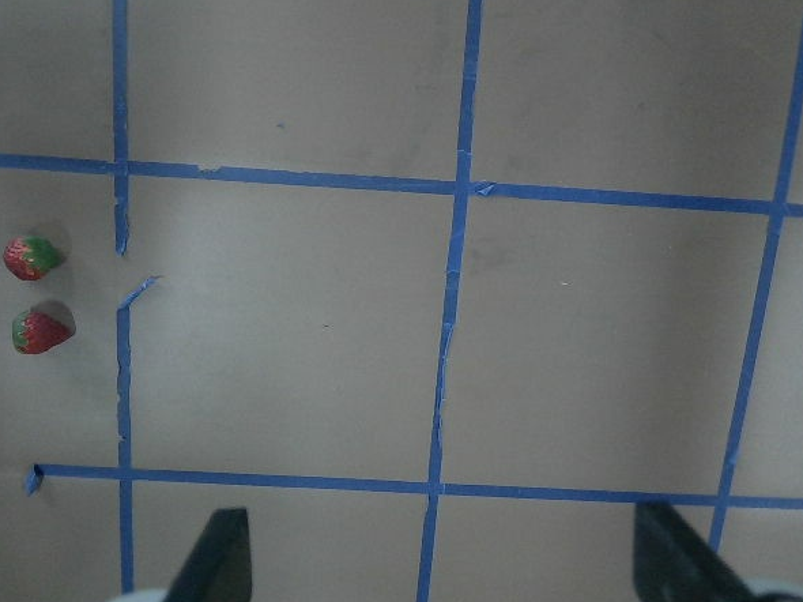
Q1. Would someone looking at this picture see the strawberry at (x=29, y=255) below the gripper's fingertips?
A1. no

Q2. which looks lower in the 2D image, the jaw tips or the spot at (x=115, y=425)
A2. the jaw tips

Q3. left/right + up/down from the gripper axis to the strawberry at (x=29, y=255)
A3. left by 26.1 cm and up by 5.4 cm

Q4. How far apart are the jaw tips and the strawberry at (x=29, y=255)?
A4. 38.2 cm

